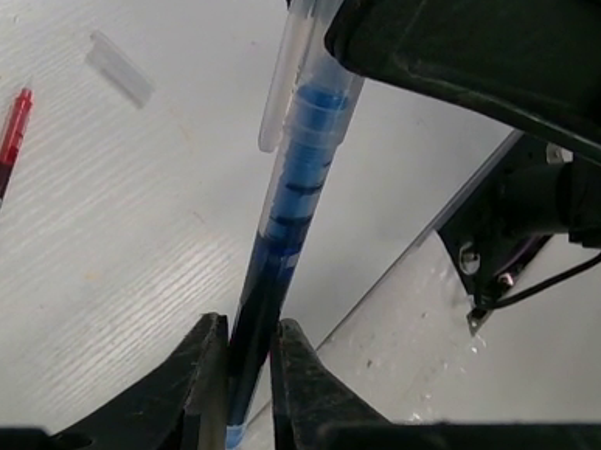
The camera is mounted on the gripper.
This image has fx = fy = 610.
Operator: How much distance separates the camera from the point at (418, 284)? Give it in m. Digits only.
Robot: 0.495
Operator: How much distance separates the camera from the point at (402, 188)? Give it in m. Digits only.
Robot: 0.488
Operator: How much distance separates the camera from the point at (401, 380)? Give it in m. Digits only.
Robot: 0.479
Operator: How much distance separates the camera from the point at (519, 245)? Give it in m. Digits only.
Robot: 0.570
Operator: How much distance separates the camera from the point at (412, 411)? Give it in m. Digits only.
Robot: 0.486
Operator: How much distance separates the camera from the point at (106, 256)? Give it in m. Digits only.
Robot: 0.330
